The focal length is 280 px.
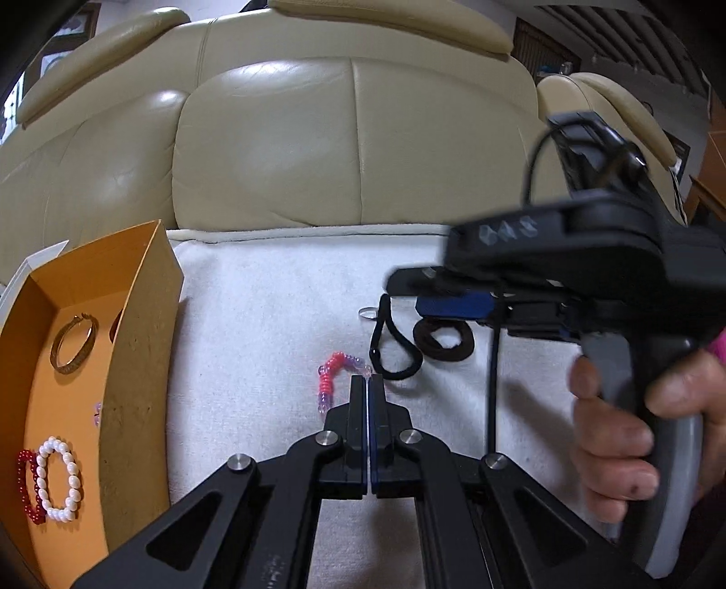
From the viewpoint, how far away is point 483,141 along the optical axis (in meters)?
0.310

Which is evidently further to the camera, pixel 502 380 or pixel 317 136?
pixel 317 136

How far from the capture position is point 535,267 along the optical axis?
0.262 ft

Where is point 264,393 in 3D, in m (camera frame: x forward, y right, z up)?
(0.157, -0.059, -0.050)

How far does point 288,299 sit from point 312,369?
70mm

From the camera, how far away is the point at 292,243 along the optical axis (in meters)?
0.285

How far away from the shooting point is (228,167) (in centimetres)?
26.8

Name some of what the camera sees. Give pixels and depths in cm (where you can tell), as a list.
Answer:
- open orange box [136,363]: 11.3 cm
- white pearl bracelet [59,480]
- white towel [272,317]: 20.2 cm
- red bead bracelet [27,490]
- gold bangle [75,342]
- small silver ring [366,311]

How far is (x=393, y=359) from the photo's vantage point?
0.185m

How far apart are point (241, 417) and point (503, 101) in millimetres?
560

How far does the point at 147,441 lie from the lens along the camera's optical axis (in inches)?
4.05

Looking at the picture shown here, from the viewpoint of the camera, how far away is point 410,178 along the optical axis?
29.8 cm

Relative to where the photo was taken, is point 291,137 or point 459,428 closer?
point 459,428

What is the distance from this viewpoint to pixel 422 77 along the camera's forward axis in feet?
0.937

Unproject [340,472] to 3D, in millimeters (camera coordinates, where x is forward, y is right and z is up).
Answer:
(69, -6, -46)

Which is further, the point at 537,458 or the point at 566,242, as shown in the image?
the point at 537,458

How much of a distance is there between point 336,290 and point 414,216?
155mm

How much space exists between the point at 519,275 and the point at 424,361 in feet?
0.353
